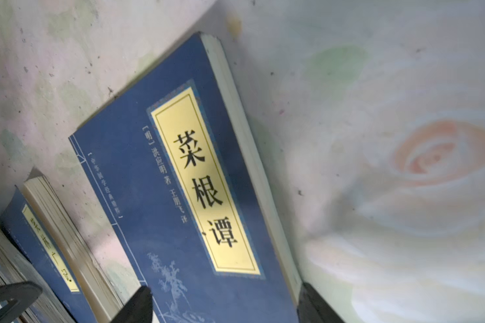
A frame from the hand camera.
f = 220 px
If the picture loses rows of pixels from its top, does the yellow title label @ (180, 124) outlast the navy book @ (23, 226)?
Answer: no
Suppose a tracker confused the two and placed the yellow title label @ (180, 124) at the navy book @ (23, 226)'s location. In the image, is its error toward the left or right?
Answer: left
To close the gap between the yellow title label @ (180, 124) and the navy book @ (23, 226) by moving only the navy book @ (23, 226), which way should the arm slide it in the image, left or right?
Answer: right
With depth measured from the camera, does `depth(the navy book @ (23, 226)) > depth(the yellow title label @ (180, 124))` hold?
Answer: yes
